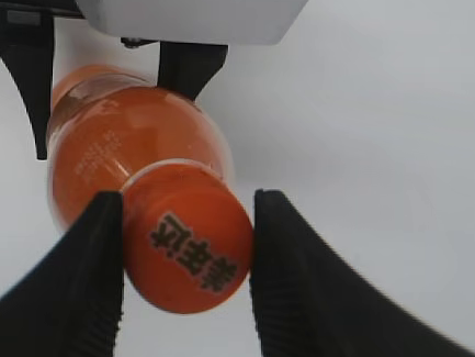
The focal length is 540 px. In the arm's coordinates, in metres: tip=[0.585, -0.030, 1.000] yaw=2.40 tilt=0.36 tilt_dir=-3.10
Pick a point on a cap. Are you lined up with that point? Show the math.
Cap: pixel (188, 250)
Spot straight below the gripper: (190, 235)
Offset right in the image ≈ -0.003 m
Offset up in the image ≈ 0.000 m
Image right, in the arm's axes = (cos(yaw), sin(yaw)) = (cos(2.40), sin(2.40)) = (-0.737, 0.675)
Image up, in the arm's axes = (-sin(yaw), cos(yaw)) = (-0.675, -0.737)
Move = offset right × image right + offset up × image up = -0.003 × (-0.737, 0.675) + 0.000 × (-0.675, -0.737) = (0.002, -0.002) m
Goal = tip + move = (0.585, -0.030) + (0.002, -0.002) = (0.587, -0.032) m
Distance to move = √(0.002² + (-0.002)²) = 0.003 m
Lined up (within 0.02 m)? 0.003 < 0.02, so yes
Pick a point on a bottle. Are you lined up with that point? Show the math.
Bottle: pixel (127, 144)
Spot straight below the gripper: (190, 235)
Offset right in the image ≈ -0.009 m
Offset up in the image ≈ 0.015 m
Image right, in the arm's axes = (cos(yaw), sin(yaw)) = (cos(2.40), sin(2.40)) = (-0.737, 0.675)
Image up, in the arm's axes = (-sin(yaw), cos(yaw)) = (-0.675, -0.737)
Move = offset right × image right + offset up × image up = -0.009 × (-0.737, 0.675) + 0.015 × (-0.675, -0.737) = (-0.003, -0.017) m
Goal = tip + move = (0.585, -0.030) + (-0.003, -0.017) = (0.582, -0.047) m
Distance to move = √((-0.003)² + (-0.017)²) = 0.017 m
Lined up (within 0.02 m)? 0.017 < 0.02, so yes
